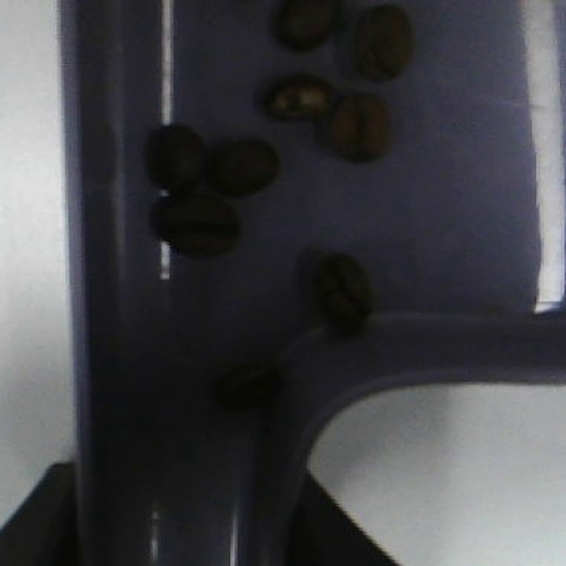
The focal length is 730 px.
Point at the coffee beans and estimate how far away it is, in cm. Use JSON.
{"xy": [247, 168], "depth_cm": 12.2}
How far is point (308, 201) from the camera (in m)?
0.129
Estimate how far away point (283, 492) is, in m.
0.107
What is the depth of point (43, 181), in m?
0.122
